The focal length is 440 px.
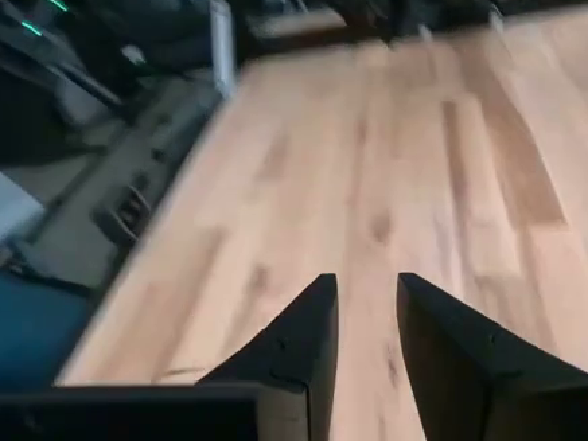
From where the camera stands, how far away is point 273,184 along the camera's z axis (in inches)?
19.61

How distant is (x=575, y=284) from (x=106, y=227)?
41.9 cm

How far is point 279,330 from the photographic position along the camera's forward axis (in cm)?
7.5

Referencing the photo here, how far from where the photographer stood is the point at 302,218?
44.2 centimetres

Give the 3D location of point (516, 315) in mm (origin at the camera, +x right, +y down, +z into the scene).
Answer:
(157, 67, 300)

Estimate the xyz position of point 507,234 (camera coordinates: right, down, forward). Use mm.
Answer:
(179, 12, 355)

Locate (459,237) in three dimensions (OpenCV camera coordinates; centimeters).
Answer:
(14.2, 1.4, 36.7)

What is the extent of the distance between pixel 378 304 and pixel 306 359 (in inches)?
11.26

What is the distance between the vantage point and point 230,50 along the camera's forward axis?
0.766 m

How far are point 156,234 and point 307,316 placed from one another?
43.4 centimetres

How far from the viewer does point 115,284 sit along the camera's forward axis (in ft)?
1.453

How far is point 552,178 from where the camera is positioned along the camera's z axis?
15.27 inches

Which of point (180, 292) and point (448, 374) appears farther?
point (180, 292)

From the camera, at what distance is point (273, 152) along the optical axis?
1.809 ft

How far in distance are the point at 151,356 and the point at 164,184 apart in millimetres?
254

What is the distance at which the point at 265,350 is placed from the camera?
0.068 metres

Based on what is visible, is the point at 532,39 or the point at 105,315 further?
the point at 532,39

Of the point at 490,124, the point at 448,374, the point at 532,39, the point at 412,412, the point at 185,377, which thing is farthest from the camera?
the point at 532,39

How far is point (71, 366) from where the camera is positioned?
37.8 cm

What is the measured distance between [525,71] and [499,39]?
0.117 m

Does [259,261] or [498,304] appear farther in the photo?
[259,261]

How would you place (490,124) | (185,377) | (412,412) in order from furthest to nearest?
(490,124), (185,377), (412,412)

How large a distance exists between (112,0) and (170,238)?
584 mm
